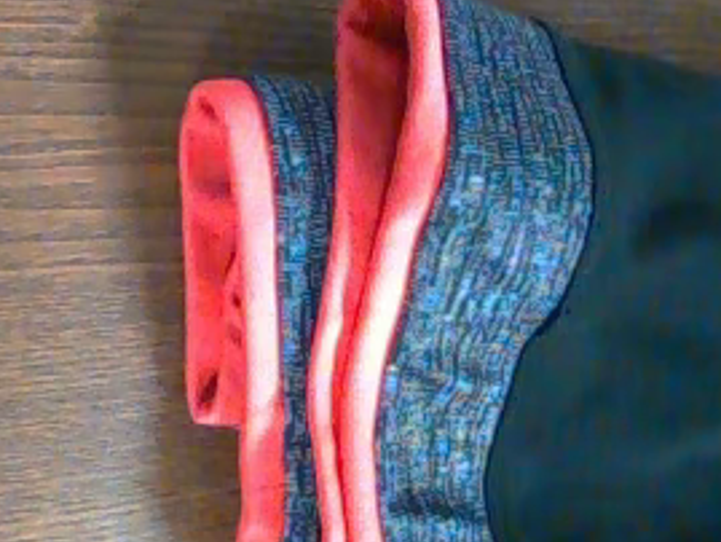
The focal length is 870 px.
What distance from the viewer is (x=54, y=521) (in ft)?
0.592

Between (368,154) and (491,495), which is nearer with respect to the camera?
(368,154)

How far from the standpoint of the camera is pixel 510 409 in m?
0.214

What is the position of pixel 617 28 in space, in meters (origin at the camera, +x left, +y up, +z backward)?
(-0.069, 0.066, -0.258)

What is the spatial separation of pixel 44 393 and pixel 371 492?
0.072 meters

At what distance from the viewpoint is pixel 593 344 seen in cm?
23.5

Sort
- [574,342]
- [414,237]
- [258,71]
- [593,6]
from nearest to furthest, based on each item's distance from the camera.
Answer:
[414,237] < [258,71] < [574,342] < [593,6]

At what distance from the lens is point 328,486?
17.9 cm

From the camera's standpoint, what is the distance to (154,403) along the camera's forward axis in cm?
19.1

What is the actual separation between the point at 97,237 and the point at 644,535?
171 millimetres

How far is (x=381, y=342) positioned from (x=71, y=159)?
75 millimetres

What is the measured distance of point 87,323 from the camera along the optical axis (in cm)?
18.2

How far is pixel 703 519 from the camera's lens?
265mm

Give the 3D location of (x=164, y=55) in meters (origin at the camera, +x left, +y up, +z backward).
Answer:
(0.043, 0.047, -0.188)

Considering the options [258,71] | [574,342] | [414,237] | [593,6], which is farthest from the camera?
[593,6]

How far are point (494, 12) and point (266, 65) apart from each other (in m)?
0.051

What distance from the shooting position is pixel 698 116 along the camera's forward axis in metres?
0.238

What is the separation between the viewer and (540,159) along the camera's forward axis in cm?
17.9

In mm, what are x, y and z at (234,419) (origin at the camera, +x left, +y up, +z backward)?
(28, -32, -186)

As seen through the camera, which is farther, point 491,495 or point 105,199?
point 491,495

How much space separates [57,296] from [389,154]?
0.245ft

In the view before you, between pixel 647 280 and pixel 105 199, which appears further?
pixel 647 280

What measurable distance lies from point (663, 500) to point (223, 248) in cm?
15.0
